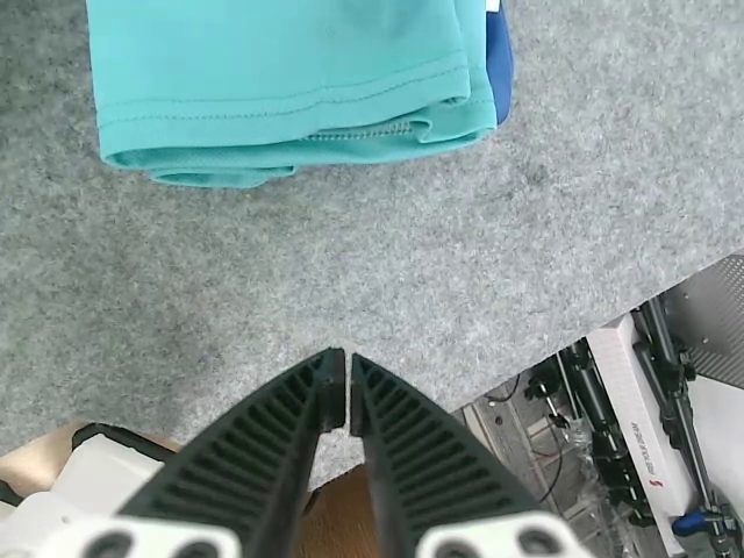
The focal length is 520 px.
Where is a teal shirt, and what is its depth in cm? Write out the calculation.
Location: (291, 80)
Edge pixels: (94, 94), (510, 94)
Apparent size = 510 - 94 = 416 px
Real size: about 16.3 cm
Distance = focal length * real size / apparent size = 520 * 16.3 / 416 = 20.4 cm
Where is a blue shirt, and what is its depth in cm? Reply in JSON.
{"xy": [500, 69], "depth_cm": 22.2}
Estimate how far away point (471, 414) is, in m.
1.20
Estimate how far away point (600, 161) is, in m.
0.30
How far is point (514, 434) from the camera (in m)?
1.24
